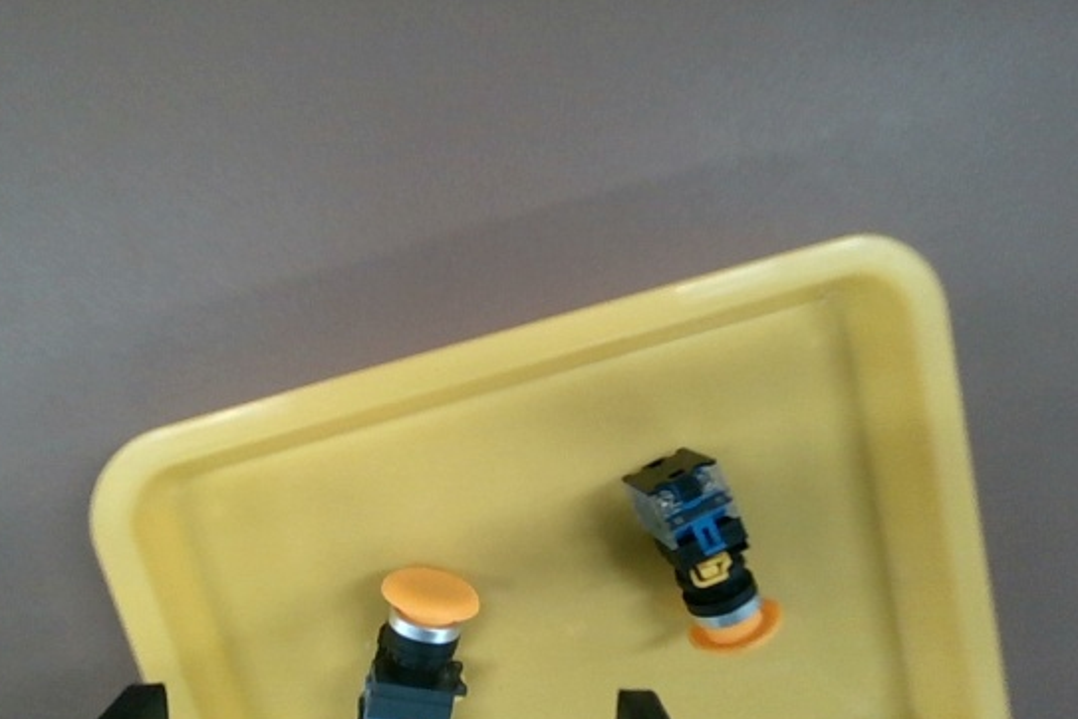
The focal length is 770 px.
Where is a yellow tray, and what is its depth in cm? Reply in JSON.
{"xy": [255, 521], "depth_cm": 31.0}
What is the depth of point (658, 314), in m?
0.282
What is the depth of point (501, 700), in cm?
33.1
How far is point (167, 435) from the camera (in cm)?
27.3
